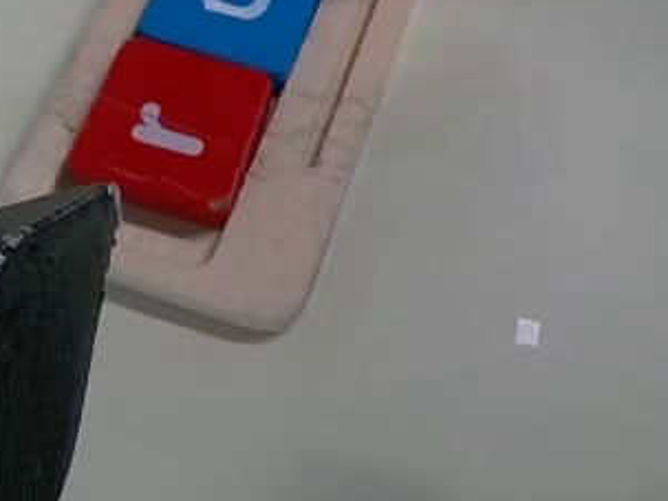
Prompt: How far is it from the spot at pixel 265,347 over to the spot at pixel 464,224?
A) 0.072 m B) 0.116 m C) 0.188 m D) 0.044 m
Response: D

Prompt: How far into the scene is the spot at pixel 25,135, counting from the camera?
A) 0.321 m B) 0.165 m
Response: B

Prompt: What's the camera's distance to the spot at pixel 265,347?
A) 0.105 m B) 0.229 m C) 0.155 m
Response: C

Prompt: What's the depth to the spot at pixel 426,473?
A) 0.149 m B) 0.218 m
Response: A

Prompt: What's the depth of the spot at pixel 464,224 in this frame?
A) 0.076 m B) 0.363 m C) 0.167 m D) 0.793 m
Response: C

Prompt: What is the depth value of the spot at pixel 29,93?
A) 0.168 m B) 0.361 m
Response: A

